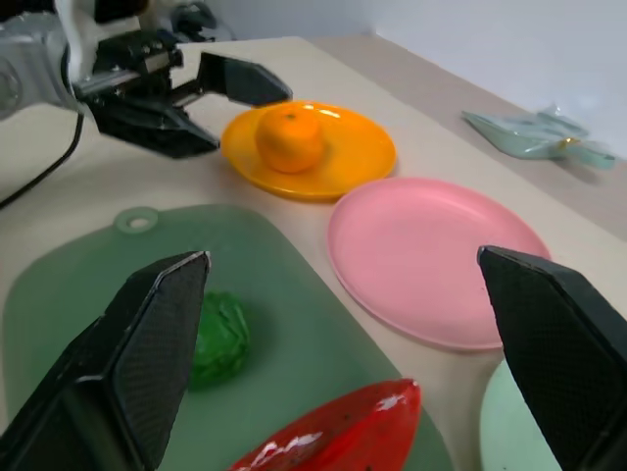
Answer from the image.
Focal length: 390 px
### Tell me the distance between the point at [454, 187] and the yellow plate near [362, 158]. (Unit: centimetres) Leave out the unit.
11.0

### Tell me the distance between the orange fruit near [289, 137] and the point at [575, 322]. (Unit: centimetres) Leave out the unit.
34.3

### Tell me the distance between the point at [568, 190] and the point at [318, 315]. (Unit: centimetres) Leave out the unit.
35.9

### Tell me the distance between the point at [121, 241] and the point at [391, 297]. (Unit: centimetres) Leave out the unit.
22.1

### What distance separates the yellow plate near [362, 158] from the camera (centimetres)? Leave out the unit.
45.1

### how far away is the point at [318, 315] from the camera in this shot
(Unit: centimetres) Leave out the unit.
28.4

